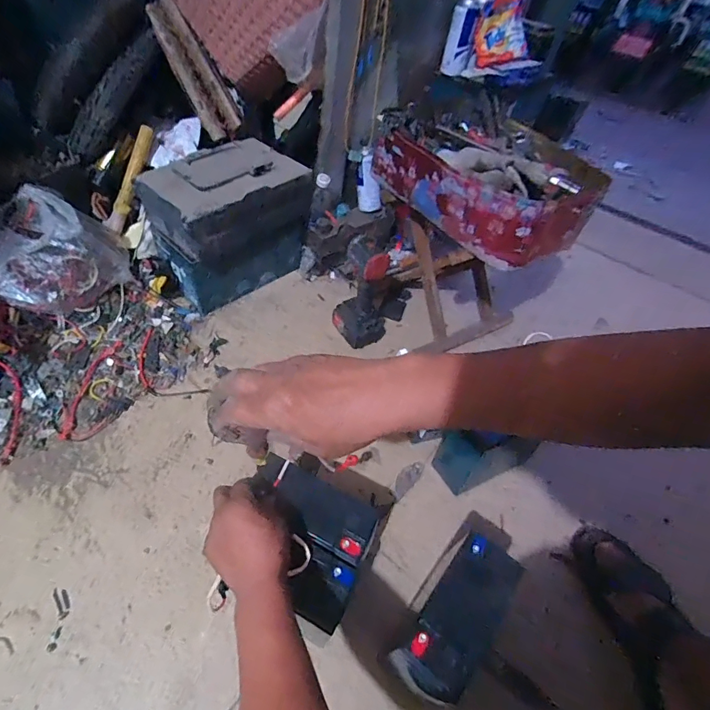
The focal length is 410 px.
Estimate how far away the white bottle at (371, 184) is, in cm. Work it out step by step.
Endpoints: (365, 147), (371, 213)
True size ≈ 16.8 cm
Apparent size = √((371 - 365)² + (213 - 147)²) = 66 px
Depth = focal length × true size / apparent size = 410 × 16.8 / 66 = 104.4 cm
